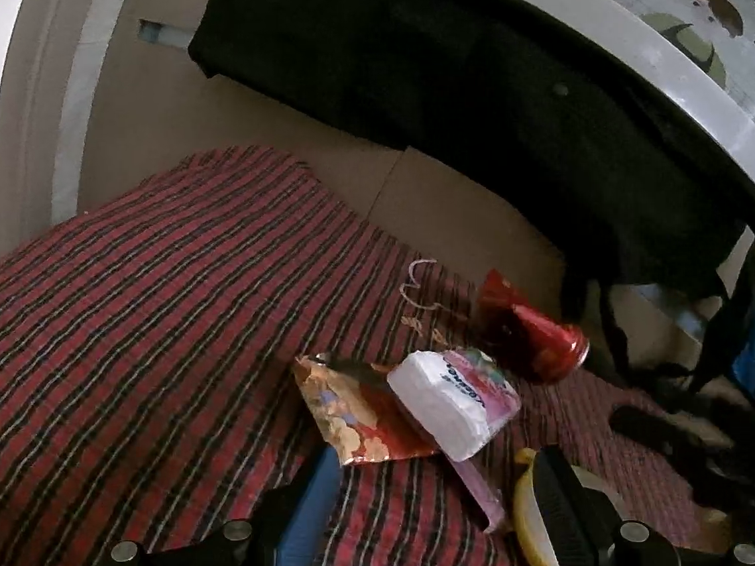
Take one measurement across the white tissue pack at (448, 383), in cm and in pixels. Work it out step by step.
Actual span ~ 5.5 cm
Opposite edges: (420, 351), (494, 436)
Span in the image = sqrt((494 - 420)**2 + (436 - 351)**2) = 113 px
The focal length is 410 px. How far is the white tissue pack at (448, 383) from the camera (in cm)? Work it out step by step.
Depth = focal length * actual span / span in the image = 410 * 5.5 / 113 = 20.0 cm
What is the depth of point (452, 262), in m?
0.44
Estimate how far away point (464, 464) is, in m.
0.22
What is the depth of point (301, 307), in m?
0.27
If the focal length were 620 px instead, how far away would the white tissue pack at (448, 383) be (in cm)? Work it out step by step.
Depth = focal length * actual span / span in the image = 620 * 5.5 / 113 = 30.2 cm
